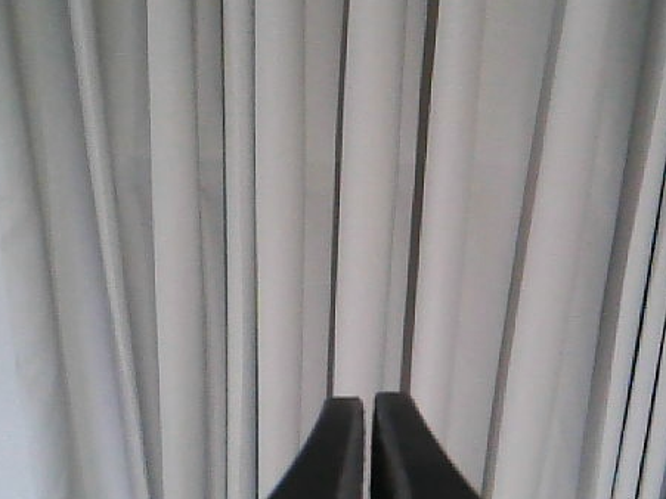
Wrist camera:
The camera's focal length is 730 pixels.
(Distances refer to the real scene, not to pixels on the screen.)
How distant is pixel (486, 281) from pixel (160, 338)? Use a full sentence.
The vector from pixel (160, 338) to pixel (486, 281) has a length of 0.450 m.
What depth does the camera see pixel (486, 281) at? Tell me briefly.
The camera's distance to pixel (486, 281) comes out to 0.999 m.
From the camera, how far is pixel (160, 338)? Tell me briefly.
Pixel (160, 338) is at a depth of 0.986 m.
